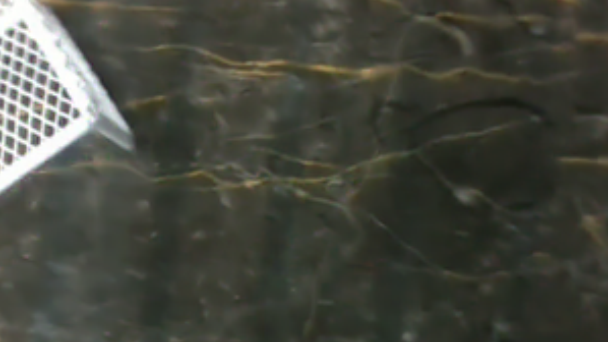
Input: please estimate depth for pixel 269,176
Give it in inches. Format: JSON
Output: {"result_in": 12.6}
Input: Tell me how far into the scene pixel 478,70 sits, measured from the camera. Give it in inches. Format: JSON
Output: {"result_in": 12.7}
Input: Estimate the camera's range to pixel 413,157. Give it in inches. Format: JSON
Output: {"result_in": 12.6}
